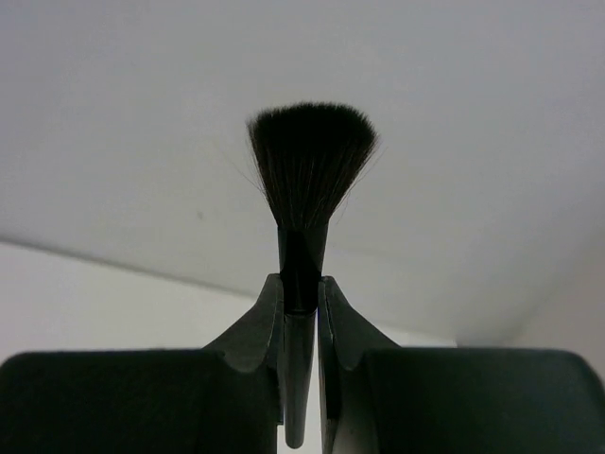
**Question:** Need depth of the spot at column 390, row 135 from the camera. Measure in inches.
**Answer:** About 15 in

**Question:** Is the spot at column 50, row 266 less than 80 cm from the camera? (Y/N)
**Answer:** Y

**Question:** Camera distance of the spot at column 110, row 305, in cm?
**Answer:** About 49 cm

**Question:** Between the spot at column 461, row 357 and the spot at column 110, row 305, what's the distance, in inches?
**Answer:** About 21 in

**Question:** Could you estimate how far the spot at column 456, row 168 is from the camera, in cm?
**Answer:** About 40 cm

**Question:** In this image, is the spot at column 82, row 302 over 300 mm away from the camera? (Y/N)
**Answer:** Y

